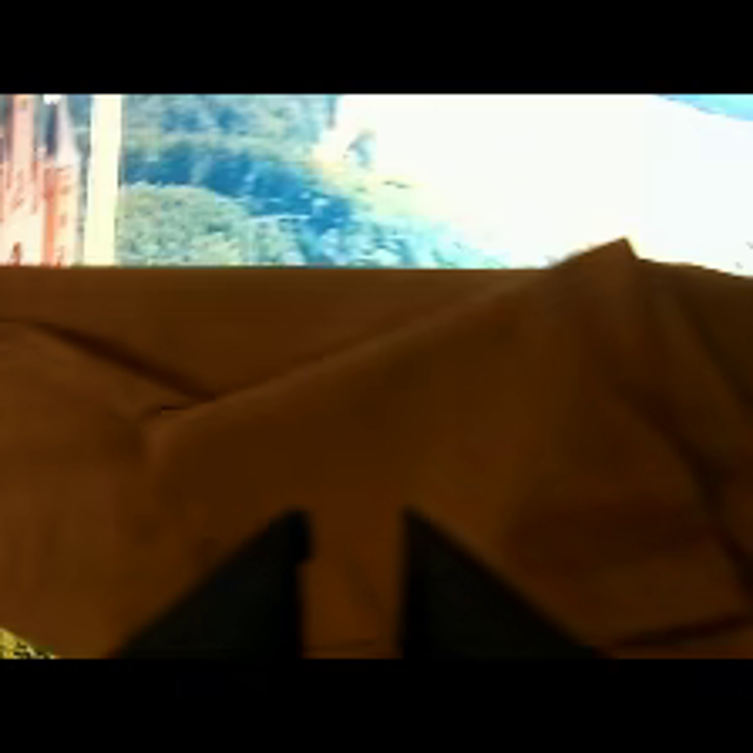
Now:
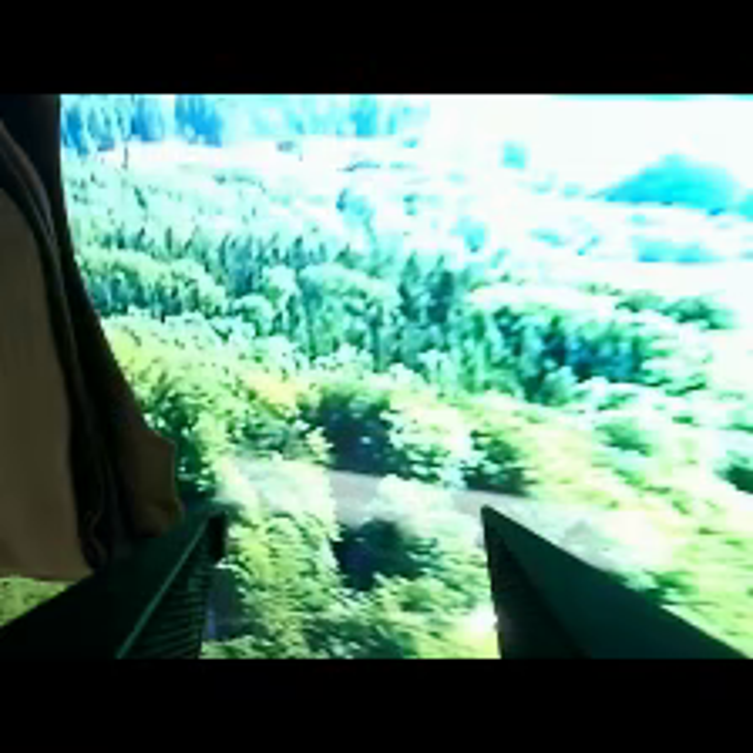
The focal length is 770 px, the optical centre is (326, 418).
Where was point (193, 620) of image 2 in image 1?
on the gripper
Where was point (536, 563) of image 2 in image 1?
on the gripper
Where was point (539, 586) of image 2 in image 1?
on the gripper
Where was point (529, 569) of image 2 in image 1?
on the gripper
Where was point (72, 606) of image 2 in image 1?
on the gripper
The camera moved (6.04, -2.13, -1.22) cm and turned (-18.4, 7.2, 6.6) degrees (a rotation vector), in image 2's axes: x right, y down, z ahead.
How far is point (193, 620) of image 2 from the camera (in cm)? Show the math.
Match in image 1: it moves with the camera, so can't triangulate
Depth by eye ≈ 14.8 cm
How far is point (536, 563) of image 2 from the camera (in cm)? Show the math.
Match in image 1: it moves with the camera, so can't triangulate
Depth by eye ≈ 13.6 cm
